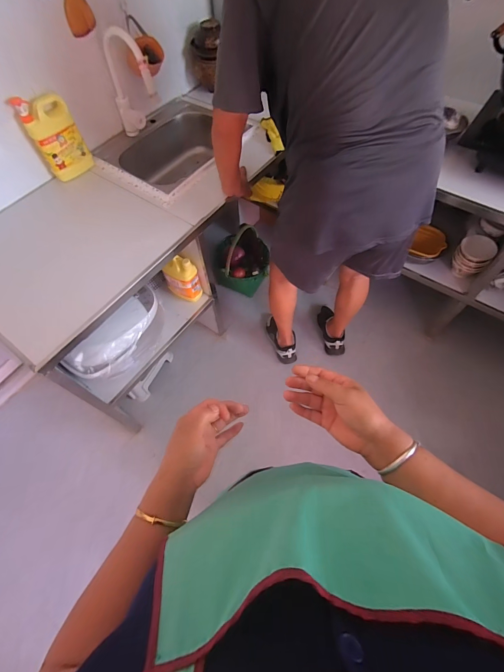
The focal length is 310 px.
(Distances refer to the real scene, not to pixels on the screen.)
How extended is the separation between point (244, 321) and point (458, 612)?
149.1 centimetres

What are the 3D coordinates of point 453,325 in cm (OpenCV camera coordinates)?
(98.3, -5.2, 152.1)

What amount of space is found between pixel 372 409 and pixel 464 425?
4.585ft

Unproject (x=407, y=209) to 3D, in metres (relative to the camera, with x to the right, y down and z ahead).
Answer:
(0.363, -0.295, 0.726)

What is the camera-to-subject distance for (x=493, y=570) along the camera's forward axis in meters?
0.19

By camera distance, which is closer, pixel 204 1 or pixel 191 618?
pixel 191 618

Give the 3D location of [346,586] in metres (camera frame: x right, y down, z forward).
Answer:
(0.054, 0.144, 0.179)

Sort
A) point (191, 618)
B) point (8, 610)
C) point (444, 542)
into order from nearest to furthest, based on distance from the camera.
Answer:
point (191, 618), point (444, 542), point (8, 610)

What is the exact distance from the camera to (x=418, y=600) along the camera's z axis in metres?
0.17

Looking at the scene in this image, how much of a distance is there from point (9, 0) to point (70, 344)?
1000mm

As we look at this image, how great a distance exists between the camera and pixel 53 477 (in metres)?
1.33

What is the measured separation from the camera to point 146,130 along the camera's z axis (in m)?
1.25

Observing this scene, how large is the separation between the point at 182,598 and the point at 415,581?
14.4 centimetres

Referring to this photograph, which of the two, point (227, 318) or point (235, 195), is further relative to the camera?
point (227, 318)

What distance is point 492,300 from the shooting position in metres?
1.31

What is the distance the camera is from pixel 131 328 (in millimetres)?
1022

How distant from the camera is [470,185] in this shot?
44.59 inches

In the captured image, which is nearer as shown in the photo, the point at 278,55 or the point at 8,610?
the point at 278,55

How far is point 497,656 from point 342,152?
726 millimetres

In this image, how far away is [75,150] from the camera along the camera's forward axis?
110.6cm

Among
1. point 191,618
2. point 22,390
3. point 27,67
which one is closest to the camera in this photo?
point 191,618

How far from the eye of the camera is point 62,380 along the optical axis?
842 mm

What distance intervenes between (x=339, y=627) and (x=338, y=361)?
1422mm
